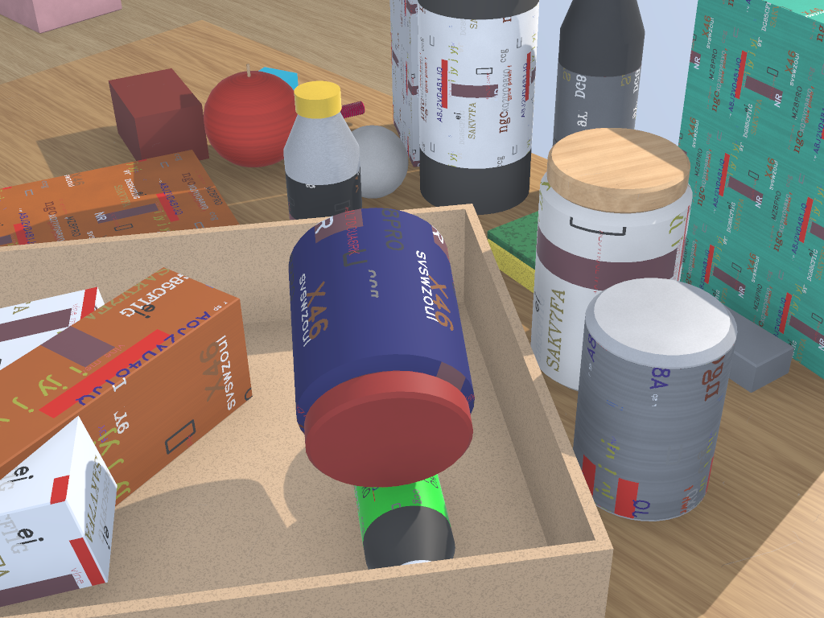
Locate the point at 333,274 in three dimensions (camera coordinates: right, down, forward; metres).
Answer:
(-0.037, -0.016, 0.518)

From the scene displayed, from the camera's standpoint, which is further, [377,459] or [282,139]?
[282,139]

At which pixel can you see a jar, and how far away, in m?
[603, 232], 0.588 m

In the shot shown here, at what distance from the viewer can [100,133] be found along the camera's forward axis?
38.14 inches

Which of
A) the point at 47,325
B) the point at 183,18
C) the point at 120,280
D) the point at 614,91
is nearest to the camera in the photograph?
the point at 47,325

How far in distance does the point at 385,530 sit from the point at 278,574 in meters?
0.07

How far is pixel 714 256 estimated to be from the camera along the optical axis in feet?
2.36

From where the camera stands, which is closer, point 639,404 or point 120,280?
point 639,404

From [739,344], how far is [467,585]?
286 mm

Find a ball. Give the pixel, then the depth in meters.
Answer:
(381,160), 0.826 meters

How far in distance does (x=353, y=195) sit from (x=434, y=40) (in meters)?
0.14

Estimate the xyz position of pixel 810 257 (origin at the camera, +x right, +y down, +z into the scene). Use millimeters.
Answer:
(236, -31, 645)

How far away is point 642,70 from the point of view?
1227 mm

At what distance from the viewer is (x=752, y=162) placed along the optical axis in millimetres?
662

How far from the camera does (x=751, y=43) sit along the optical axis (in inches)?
24.94

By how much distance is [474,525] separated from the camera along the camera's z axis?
1.866 feet

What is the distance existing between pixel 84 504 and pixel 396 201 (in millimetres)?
412

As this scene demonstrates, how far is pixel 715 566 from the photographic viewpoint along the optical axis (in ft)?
1.80

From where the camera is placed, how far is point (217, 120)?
0.87 metres
